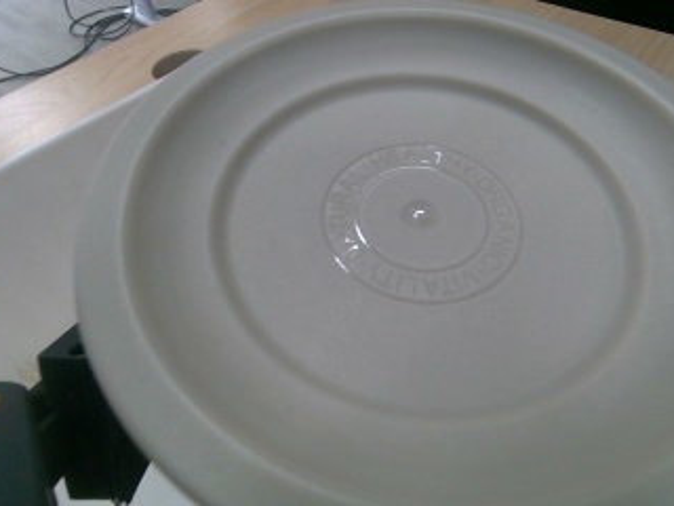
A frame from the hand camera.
Tell me the distance from the camera to pixel <156, 41>.
[A] 791 mm [B] 393 mm [C] 195 mm [D] 97 mm
B
I'm trying to tell which is farther from the camera, pixel <129, 91> or pixel <38, 22>.
[A] pixel <129, 91> [B] pixel <38, 22>
B
I want to know how far pixel <41, 129> is from the camera.
[A] 177 mm [B] 324 mm
B
depth from camera for pixel <34, 332>
[A] 392 mm [B] 179 mm
B
Estimate, in the real 3D scene, the distance from pixel <156, 41> to pixel <102, 41>.
[A] 404 mm [B] 1521 mm [C] 784 mm
B
In terms of distance to the camera, which is greater: pixel <102, 41> or pixel <85, 138>?
[A] pixel <85, 138> [B] pixel <102, 41>
B
Determine the distance from pixel <34, 332> to pixel <129, 91>.
[A] 455 mm [B] 116 mm [C] 230 mm [D] 59 mm
C
